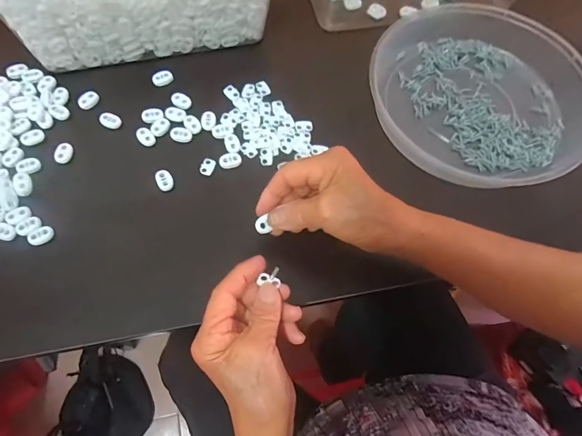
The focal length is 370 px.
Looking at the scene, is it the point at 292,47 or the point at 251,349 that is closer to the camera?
the point at 251,349

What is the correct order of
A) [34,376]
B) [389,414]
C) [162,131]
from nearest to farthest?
1. [389,414]
2. [162,131]
3. [34,376]

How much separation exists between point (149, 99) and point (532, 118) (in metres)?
0.43

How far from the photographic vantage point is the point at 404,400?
366 millimetres

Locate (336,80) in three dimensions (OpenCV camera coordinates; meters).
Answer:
(0.054, -0.168, 0.477)

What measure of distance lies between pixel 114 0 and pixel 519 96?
0.45 meters

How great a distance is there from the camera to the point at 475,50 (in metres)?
0.48

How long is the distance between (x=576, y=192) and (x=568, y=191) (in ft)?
0.05

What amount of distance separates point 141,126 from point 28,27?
135mm

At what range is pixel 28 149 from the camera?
36.2cm

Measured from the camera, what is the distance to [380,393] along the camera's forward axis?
16.40 inches

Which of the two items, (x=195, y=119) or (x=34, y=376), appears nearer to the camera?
(x=195, y=119)

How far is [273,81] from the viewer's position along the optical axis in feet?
1.50

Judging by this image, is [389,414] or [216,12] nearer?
[389,414]

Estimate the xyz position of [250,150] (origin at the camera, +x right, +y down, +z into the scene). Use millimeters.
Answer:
(-44, -69, 389)

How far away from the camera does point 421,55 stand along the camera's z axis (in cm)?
47.1

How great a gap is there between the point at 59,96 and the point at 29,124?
4.4 centimetres

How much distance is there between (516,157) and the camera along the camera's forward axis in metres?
0.42

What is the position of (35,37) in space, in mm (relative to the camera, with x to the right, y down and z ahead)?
(-258, -180, 365)

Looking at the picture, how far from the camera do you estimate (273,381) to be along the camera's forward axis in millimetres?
243

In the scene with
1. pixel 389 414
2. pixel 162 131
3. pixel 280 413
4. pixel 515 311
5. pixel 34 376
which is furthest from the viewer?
pixel 34 376

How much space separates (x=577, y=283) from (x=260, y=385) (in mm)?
238

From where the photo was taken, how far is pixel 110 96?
1.317 feet
